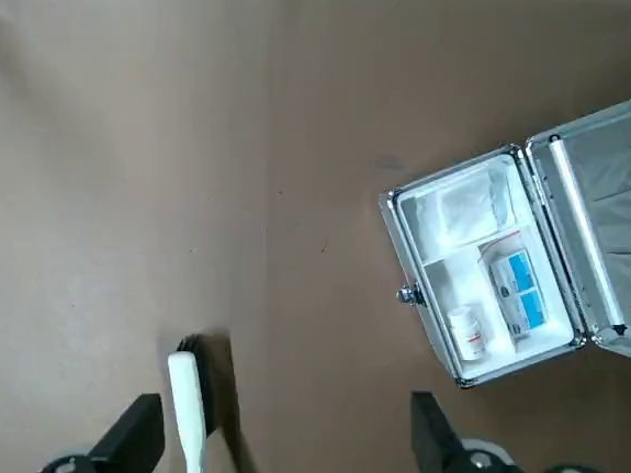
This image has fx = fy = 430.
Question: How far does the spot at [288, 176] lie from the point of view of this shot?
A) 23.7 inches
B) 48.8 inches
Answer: A

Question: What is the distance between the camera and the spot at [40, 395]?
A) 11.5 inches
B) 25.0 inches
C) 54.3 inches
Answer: B

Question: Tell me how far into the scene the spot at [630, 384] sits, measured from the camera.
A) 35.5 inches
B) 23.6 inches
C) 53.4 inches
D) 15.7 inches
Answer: B

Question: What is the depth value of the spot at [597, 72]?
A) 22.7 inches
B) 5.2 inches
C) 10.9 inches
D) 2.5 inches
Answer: A

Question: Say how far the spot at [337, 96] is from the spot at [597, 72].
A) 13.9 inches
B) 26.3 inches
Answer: A

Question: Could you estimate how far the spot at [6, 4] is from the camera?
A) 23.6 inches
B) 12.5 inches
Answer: A

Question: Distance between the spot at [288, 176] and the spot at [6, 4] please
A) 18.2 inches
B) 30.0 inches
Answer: A

